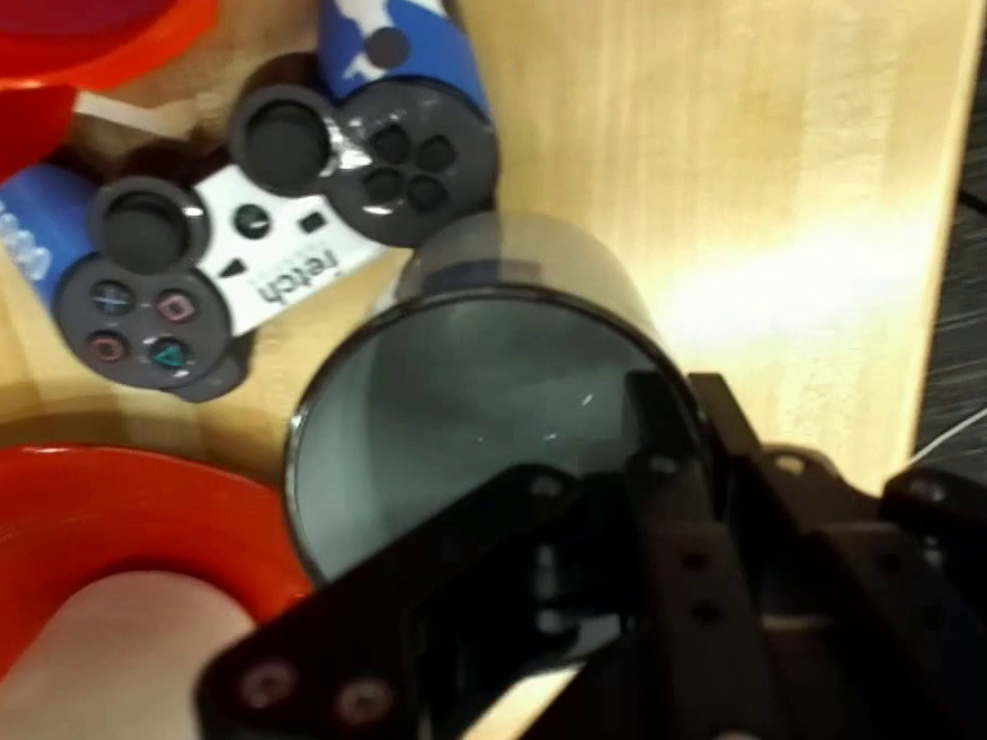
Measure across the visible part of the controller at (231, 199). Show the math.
Physical span ≈ 13.8 cm
Edge pixels: (55, 323), (466, 35)
Apparent span = √((466 − 55)² + (323 − 35)²) = 502 px
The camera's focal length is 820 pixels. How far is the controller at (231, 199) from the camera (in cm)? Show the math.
Distance = focal length × physical span / apparent span = 820 × 13.8 / 502 = 22.5 cm
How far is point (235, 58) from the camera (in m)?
0.241
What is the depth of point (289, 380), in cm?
28.8
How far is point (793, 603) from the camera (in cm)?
10.8
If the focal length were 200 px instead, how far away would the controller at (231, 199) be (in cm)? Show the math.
Distance = focal length × physical span / apparent span = 200 × 13.8 / 502 = 5.5 cm
